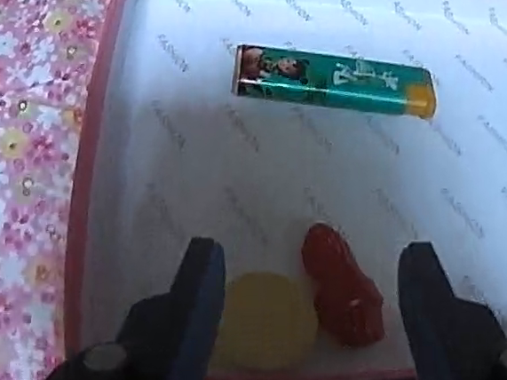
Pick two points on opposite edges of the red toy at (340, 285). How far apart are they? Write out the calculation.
True size ≈ 1.8 cm
Opposite edges: (312, 293), (369, 277)
Size in the image = √((369 - 312)² + (293 - 277)²) = 59 px
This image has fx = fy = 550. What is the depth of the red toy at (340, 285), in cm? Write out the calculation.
Distance from the camera = focal length × true size / size in the image = 550 × 1.8 / 59 = 16.8 cm
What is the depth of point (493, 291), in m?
0.180
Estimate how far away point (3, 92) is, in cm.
19.1
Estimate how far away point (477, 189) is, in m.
0.205
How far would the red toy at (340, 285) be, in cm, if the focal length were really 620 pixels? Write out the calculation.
Distance from the camera = focal length × true size / size in the image = 620 × 1.8 / 59 = 18.9 cm
